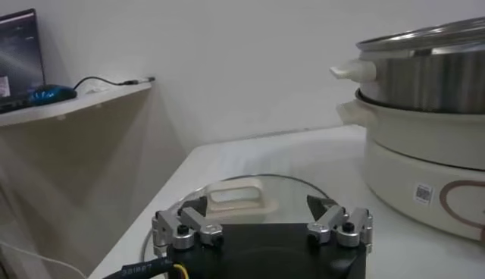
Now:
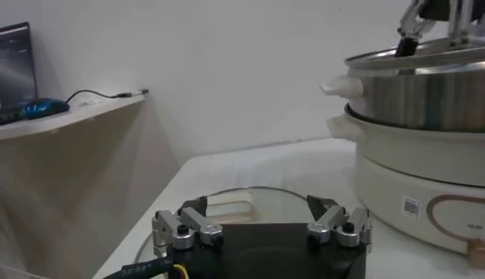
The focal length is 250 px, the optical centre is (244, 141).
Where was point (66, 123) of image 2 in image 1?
[73, 109]
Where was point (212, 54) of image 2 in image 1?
[219, 40]
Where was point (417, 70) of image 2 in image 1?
[433, 50]
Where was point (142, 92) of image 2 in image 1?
[149, 80]
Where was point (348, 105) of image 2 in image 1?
[359, 90]
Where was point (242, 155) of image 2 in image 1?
[248, 143]
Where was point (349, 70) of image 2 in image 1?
[361, 53]
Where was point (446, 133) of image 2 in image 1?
[464, 116]
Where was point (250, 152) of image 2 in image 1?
[257, 140]
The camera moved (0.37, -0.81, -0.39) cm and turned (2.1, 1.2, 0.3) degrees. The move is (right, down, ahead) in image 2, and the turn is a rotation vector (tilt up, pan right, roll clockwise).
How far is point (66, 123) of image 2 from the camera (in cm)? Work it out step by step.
Match in image 1: (73, 109)
Lens distortion: small
With the camera's turn undone = (73, 109) rotated by (-2.1, -1.2, -0.3) degrees = (66, 119)
Disparity in y = 119 - 123 = -4 px, too small to triangulate
Depth by eye ≈ 44.9 cm
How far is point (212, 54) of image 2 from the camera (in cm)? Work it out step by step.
Match in image 1: (219, 40)
Lens distortion: small
With the camera's turn undone = (219, 40) rotated by (-2.1, -1.2, -0.3) degrees = (214, 50)
Disparity in y = 50 - 54 = -4 px, too small to triangulate
Depth by eye ≈ 66.6 cm
